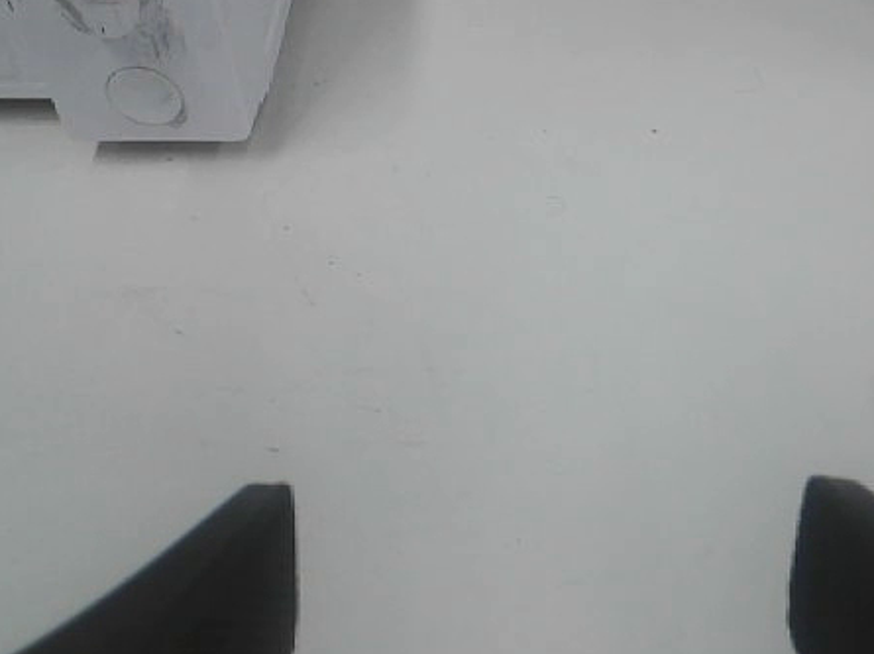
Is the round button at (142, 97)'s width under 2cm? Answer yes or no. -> no
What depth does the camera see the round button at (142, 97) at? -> Looks like 489mm.
